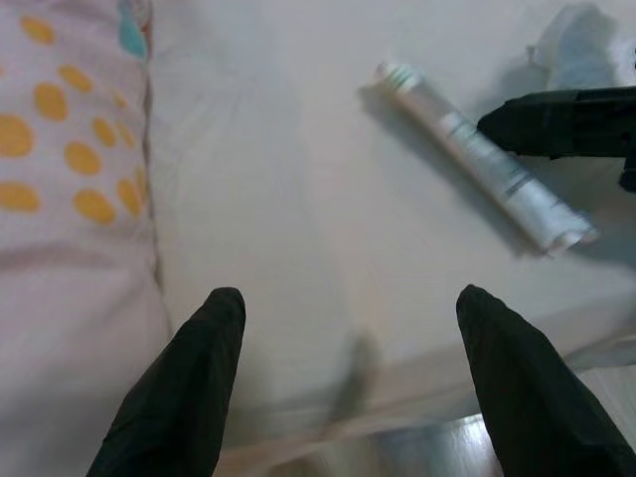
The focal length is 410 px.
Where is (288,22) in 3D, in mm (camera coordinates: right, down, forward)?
(-20, -144, 262)

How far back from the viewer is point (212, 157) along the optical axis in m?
0.23

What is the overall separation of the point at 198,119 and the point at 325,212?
0.10m

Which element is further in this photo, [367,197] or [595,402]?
[367,197]

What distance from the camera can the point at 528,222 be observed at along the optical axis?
18.6 centimetres

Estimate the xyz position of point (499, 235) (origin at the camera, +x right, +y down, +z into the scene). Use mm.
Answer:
(85, -3, 189)

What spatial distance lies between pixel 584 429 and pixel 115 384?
11.4 centimetres

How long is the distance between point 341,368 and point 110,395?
95 millimetres

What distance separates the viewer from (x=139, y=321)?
0.14 meters

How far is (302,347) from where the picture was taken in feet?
0.60

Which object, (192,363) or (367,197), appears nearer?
(192,363)

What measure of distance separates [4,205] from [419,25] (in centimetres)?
23.4

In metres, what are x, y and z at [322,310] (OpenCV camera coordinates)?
(0.001, 0.032, 0.187)

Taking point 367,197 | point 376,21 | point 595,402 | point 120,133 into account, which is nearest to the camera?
point 595,402

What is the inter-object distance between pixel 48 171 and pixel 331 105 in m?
0.15

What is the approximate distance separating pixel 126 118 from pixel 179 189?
2.06 inches

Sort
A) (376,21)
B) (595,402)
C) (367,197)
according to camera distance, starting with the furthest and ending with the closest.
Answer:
(376,21)
(367,197)
(595,402)

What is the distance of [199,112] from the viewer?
0.24 metres

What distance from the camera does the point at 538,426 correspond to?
67 millimetres

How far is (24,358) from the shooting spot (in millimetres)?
103

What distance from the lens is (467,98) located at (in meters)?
0.22

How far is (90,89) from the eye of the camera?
16.0 cm

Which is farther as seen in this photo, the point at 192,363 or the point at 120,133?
the point at 120,133
